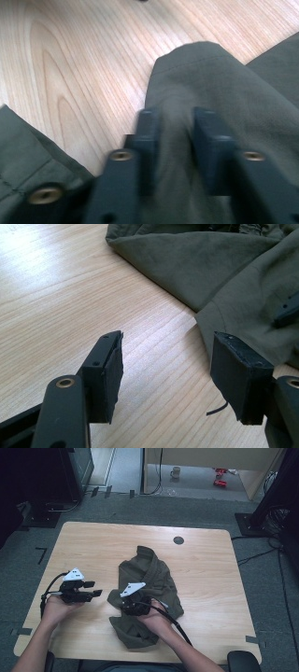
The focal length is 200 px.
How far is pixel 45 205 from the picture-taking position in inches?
2.16

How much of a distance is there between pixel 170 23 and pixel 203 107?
10.0 cm

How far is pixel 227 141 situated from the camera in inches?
2.82

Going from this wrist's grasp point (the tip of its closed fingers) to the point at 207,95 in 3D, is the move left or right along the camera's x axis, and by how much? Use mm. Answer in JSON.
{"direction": "right", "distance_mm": 20}

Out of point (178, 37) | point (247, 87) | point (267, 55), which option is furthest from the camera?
point (178, 37)

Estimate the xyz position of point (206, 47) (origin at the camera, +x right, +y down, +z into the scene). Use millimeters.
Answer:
(42, -47, 144)

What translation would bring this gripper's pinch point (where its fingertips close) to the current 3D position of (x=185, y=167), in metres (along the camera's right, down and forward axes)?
(0.003, 0.018, -0.015)

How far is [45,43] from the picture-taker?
17.7 cm

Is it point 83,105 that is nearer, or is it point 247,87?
point 247,87

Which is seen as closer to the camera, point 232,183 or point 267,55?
point 232,183

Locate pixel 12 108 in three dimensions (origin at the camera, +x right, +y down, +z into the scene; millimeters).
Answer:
(-99, -2, 151)

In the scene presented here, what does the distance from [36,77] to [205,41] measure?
0.133 m

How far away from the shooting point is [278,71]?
12.9 centimetres

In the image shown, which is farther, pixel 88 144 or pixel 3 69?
pixel 3 69

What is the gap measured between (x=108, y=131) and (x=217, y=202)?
0.260 ft

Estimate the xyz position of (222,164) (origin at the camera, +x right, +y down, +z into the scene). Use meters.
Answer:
(0.027, 0.019, 0.073)

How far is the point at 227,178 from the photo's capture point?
0.073 m

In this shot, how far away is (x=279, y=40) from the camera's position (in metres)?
0.155

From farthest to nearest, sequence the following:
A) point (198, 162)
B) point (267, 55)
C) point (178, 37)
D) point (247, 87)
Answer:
1. point (178, 37)
2. point (267, 55)
3. point (247, 87)
4. point (198, 162)

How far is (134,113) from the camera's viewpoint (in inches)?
5.50

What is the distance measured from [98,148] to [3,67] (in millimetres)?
111

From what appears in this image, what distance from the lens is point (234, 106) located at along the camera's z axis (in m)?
0.109

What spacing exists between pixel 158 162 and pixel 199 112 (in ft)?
0.104

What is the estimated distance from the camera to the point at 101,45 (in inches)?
6.70

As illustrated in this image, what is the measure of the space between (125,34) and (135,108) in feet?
0.240

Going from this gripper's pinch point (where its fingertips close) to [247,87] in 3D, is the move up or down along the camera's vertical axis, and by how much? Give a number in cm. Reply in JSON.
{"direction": "up", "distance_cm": 2.3}

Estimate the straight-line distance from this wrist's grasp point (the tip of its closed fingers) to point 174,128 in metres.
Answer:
0.005
